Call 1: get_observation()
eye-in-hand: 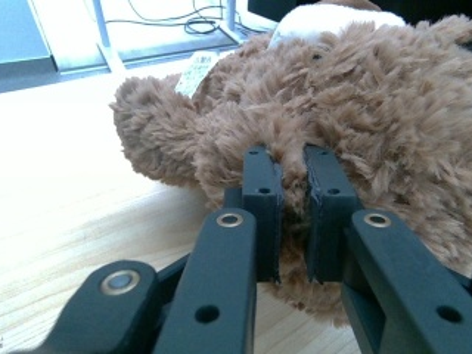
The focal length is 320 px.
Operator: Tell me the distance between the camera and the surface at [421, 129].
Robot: Roughly 9.7 cm
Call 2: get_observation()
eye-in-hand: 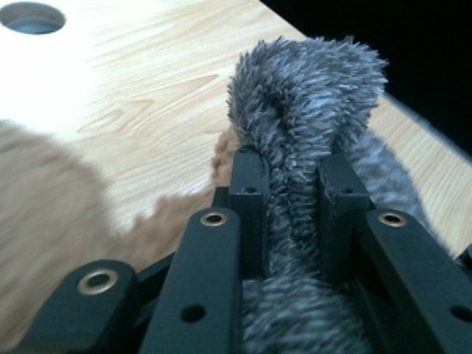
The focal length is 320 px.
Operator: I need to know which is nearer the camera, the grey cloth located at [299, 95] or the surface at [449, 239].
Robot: The grey cloth located at [299, 95]
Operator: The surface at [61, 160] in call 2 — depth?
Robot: Roughly 22.2 cm
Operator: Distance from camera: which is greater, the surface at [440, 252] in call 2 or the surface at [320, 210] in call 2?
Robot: The surface at [320, 210] in call 2
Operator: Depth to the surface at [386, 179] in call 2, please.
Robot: Roughly 10.5 cm
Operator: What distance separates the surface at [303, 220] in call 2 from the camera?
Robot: Roughly 9.8 cm
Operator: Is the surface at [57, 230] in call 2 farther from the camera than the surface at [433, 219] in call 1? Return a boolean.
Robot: True
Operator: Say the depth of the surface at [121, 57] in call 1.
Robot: Roughly 175.1 cm
